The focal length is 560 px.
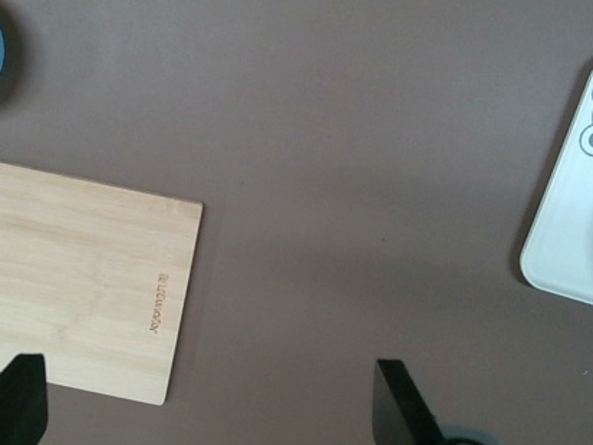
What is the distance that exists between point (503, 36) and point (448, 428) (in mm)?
446

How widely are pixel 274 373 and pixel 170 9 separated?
16.56 inches

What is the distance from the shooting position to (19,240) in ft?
1.915

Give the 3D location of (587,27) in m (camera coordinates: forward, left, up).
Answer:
(0.596, -0.305, 0.205)

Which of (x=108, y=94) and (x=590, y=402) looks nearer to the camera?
(x=108, y=94)

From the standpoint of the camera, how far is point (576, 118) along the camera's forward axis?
61.2 cm

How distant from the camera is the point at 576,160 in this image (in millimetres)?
623

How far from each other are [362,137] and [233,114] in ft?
0.462

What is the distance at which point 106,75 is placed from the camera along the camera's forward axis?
0.566m

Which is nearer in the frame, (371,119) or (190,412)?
(371,119)

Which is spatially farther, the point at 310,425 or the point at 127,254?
the point at 310,425

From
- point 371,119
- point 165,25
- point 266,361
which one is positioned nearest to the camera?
point 165,25

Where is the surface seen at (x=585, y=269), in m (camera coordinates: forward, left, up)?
(0.648, -0.317, -0.050)

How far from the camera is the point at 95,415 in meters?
0.648

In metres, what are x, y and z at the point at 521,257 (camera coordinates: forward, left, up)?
(0.637, -0.245, -0.037)

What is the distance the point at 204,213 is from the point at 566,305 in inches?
16.49

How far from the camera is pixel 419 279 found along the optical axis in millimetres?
642

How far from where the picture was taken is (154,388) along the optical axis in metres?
0.635

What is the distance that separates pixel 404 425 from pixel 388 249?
511 mm

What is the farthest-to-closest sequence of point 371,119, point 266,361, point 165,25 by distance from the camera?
1. point 266,361
2. point 371,119
3. point 165,25

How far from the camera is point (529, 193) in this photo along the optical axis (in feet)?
2.067

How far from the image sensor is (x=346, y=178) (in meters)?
0.611

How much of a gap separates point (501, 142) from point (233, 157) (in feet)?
0.951
